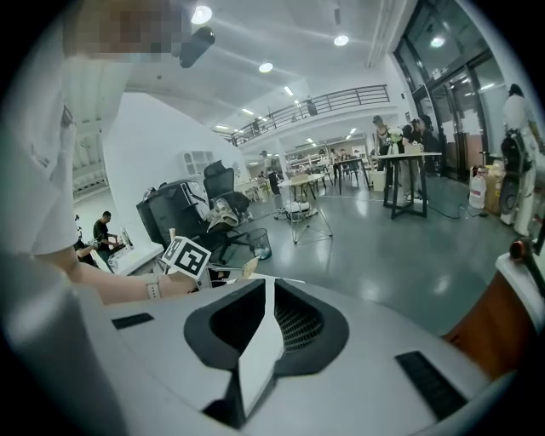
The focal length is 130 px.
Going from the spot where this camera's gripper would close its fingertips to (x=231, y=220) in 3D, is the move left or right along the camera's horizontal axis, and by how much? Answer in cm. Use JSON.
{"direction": "left", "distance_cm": 41.5}

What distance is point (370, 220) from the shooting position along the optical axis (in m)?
1.397

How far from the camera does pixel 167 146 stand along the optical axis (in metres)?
2.242

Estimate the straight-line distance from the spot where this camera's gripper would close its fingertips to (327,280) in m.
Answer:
0.970

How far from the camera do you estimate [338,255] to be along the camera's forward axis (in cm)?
105.9

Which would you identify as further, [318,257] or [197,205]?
[197,205]

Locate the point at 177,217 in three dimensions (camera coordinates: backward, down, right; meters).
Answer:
(-1.382, 0.024, -1.143)

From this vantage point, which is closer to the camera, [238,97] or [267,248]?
[267,248]

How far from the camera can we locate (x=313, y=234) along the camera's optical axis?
152.2cm

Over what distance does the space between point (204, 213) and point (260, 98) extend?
615.5 cm

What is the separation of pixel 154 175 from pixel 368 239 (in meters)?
3.542

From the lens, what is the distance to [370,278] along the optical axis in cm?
72.6

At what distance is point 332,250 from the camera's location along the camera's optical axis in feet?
3.778

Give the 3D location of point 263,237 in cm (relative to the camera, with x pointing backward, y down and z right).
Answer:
(-126.3, 21.5, -7.0)

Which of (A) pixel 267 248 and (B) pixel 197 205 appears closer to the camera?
(A) pixel 267 248

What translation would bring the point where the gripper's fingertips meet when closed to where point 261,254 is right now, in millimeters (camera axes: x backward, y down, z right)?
(-1225, 358, -95)

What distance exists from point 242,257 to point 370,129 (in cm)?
668.7

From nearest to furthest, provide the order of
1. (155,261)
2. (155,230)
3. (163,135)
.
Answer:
(155,261) → (155,230) → (163,135)

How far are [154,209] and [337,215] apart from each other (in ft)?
8.585

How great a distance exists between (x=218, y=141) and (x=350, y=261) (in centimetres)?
462.4

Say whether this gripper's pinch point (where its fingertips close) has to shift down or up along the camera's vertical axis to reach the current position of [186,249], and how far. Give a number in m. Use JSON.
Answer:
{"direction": "down", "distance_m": 0.027}

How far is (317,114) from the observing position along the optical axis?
441.2 cm

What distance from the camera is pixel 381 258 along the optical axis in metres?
0.842

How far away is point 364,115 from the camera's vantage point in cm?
362.2

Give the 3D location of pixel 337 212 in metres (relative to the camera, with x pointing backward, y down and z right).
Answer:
(-1.928, -0.050, 1.078)

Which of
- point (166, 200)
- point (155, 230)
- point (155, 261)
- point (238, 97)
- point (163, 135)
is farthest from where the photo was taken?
point (238, 97)

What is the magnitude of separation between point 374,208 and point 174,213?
280.2 cm
